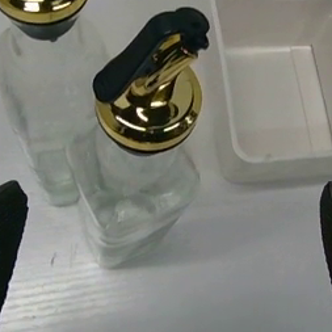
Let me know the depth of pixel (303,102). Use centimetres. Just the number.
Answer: 46.1
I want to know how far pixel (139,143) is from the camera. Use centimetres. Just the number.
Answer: 16.2
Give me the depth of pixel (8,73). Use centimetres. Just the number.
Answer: 22.7
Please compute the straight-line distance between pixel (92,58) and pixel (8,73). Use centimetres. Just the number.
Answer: 3.7
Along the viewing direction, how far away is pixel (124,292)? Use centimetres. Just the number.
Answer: 40.0
